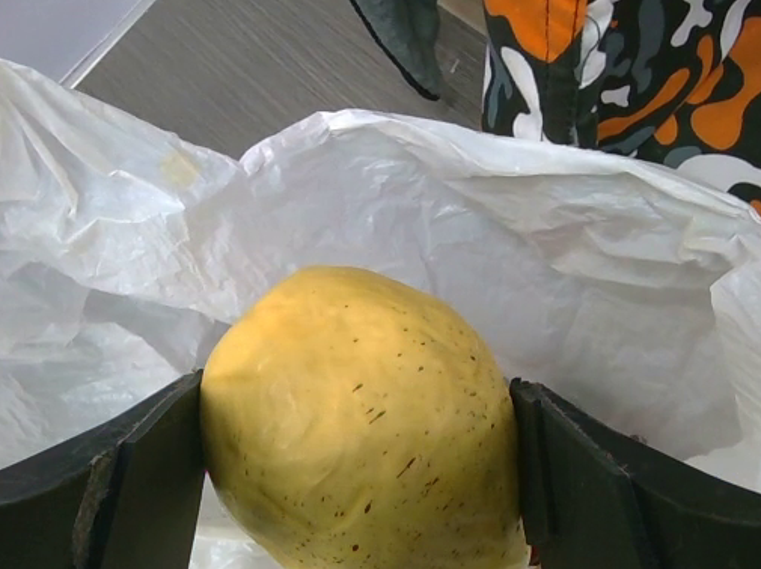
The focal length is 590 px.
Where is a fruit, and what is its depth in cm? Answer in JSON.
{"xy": [362, 434], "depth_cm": 11.2}
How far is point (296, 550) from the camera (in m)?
0.119
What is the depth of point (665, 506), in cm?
7.1
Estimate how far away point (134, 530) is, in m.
0.092
